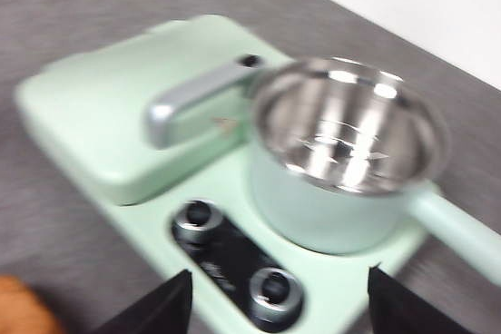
- What's the z-distance of the point located at column 340, row 149 from the camera, in inches? Number only.
= 15.3
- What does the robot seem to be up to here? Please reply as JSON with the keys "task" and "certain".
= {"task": "possibly handling cookware on a tabletop cooking appliance", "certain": false}
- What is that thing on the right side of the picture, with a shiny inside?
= It is a pale green pot with a shiny metal interior and a long handle.
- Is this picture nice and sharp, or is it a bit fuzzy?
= It is fuzzy, with a noticeable blur across the scene.
- Along the gripper's forward direction, how far do the fingertips have left to the point located at column 14, row 326, in inches? Number only.
= 5.1
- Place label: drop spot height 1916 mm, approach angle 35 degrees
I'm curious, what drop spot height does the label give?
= The label gives a drop spot height of 1916 mm.
- In the wrist cam, what up/down offset separates the end effector's pointing axis from the point located at column 14, row 326, in inches? Number only. Positive means up.
= -4.9
